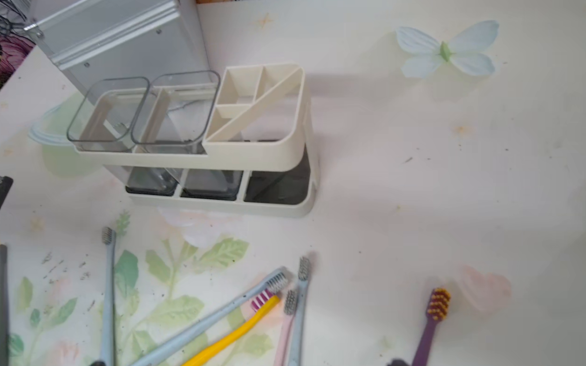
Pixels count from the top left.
At what distance from the camera does the point at column 454, row 323 appear in centimeters? Reply in plain English. That's 26.4 centimetres.
At what distance from the camera does the grey toothbrush seen at column 1, row 319 appear in centimeters? Reply in plain English. That's 31.3 centimetres.
At what distance from the camera does the point at column 369, row 179 appear in centimeters? Reply in plain English. That's 33.3 centimetres.
